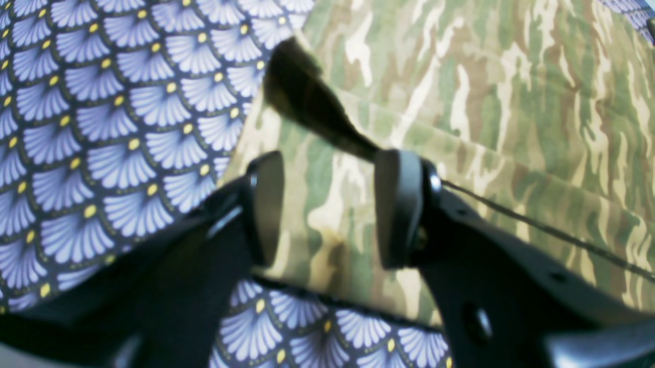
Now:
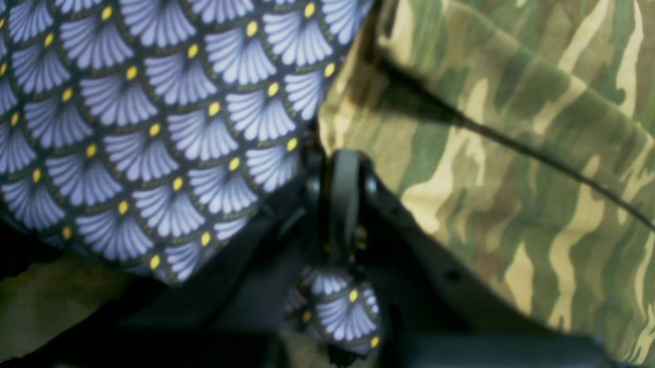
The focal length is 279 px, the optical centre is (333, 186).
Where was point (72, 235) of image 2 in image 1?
out of view
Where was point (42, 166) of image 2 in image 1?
out of view
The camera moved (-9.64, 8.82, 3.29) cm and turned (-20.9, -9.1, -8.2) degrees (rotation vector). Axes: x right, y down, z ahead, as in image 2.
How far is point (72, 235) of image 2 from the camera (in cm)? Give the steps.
In image 1: out of view, so can't triangulate
Estimated depth ~ 12.7 cm
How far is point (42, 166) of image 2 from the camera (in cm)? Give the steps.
In image 1: out of view, so can't triangulate
Estimated depth ~ 12.3 cm
